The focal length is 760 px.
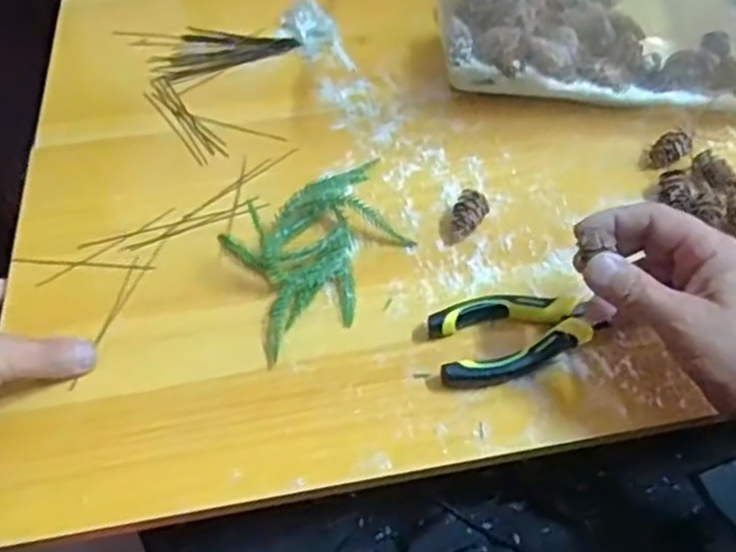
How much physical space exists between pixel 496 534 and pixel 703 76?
1.235 ft

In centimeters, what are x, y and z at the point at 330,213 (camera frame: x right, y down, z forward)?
(-2.6, -4.4, 52.8)

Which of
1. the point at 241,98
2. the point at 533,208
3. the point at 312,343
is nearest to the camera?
the point at 312,343

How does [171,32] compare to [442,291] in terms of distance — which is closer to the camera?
[442,291]

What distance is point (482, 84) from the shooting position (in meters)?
0.575

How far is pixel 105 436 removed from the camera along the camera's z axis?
0.458 meters

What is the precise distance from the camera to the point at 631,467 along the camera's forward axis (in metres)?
0.513

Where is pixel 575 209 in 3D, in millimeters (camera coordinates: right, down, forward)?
(148, -48, 529)

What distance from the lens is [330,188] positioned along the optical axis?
0.524 m

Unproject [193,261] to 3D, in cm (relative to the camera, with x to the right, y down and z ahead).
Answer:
(-11.6, -1.0, 52.5)

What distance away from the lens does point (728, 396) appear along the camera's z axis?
1.234ft

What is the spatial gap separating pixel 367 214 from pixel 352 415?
5.42 inches

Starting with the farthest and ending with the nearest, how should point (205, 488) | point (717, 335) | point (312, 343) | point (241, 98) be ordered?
point (241, 98) → point (312, 343) → point (205, 488) → point (717, 335)

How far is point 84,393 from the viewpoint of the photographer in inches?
18.59

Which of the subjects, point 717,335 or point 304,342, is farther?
point 304,342

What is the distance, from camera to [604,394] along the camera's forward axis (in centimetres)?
45.1

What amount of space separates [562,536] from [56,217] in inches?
15.72

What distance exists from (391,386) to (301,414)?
0.181ft

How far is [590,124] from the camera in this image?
22.54 inches

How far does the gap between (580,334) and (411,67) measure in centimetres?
28.2

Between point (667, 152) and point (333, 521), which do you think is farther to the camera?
point (667, 152)

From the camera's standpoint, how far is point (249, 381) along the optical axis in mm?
474

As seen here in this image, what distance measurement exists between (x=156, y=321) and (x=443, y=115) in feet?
0.860
